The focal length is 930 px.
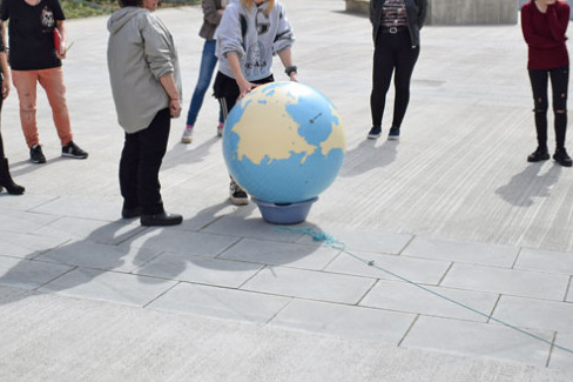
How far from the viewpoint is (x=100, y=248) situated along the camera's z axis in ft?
19.3

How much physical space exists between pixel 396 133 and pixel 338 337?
4.88 meters

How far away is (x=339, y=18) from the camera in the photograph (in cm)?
2534

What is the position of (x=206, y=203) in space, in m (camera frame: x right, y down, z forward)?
(-0.60, 0.09, 6.98)

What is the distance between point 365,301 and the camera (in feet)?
16.5

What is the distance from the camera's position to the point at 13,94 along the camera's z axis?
11.9 m

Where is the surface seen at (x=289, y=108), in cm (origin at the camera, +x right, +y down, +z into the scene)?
(2, -54, 608)

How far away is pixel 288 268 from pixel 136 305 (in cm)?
100

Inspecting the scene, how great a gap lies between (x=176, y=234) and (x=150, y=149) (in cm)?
61

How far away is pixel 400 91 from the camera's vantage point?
9.12 metres

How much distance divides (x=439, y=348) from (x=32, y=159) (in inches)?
200

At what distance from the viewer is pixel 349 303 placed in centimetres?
498

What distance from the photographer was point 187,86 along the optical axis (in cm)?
1253

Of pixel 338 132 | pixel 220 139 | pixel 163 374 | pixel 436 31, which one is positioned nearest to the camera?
pixel 163 374

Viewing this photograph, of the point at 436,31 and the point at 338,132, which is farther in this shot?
the point at 436,31

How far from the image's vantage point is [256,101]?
6158 mm

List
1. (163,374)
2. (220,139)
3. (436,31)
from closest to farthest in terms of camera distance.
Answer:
(163,374)
(220,139)
(436,31)

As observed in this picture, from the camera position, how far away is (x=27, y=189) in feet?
24.3

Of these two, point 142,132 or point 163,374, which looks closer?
point 163,374

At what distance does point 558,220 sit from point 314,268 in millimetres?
2059

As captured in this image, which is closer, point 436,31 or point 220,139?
point 220,139

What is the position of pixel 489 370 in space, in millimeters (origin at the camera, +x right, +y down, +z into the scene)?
(884, 781, 4171)

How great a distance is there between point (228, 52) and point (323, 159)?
1455 mm
